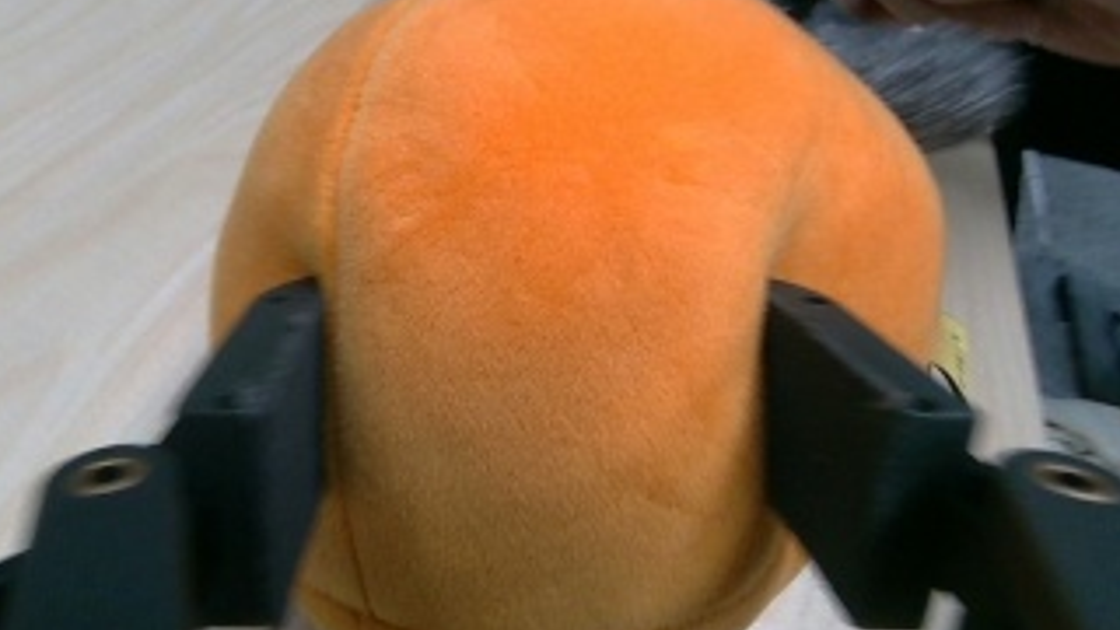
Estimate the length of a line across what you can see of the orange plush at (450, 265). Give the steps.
Real span ≈ 7.2 cm
Opposite edges: (257, 147), (758, 454)
Span in the image = √((758 - 257)² + (454 - 147)²) = 588 px
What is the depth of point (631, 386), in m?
0.081
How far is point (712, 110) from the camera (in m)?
0.089
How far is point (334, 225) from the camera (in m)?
0.089
